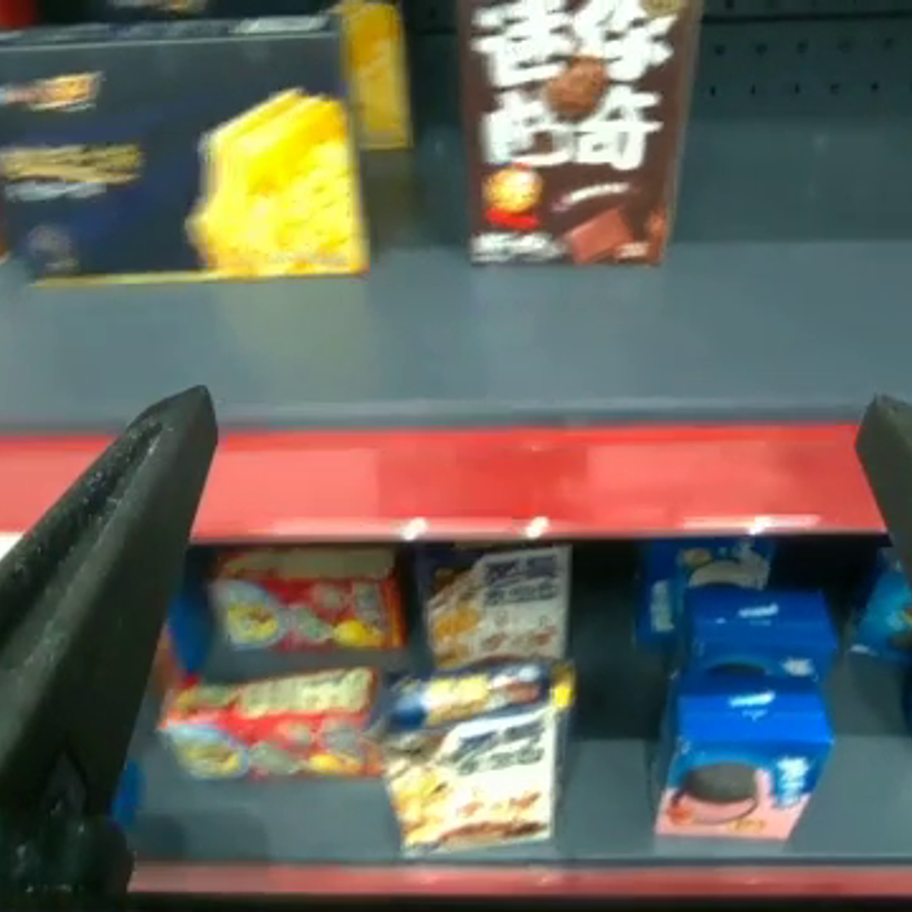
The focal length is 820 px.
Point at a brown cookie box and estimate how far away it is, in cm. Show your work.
Pixel: (576, 127)
Endpoints: (467, 131), (682, 131)
Size in the image = 682 − 467 = 215 px
Actual size ≈ 9.0 cm
Depth = focal length × actual size ÷ size in the image = 820 × 9.0 ÷ 215 = 34.3 cm
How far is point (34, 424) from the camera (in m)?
0.319
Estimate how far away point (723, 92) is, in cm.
50.7
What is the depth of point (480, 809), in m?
0.567
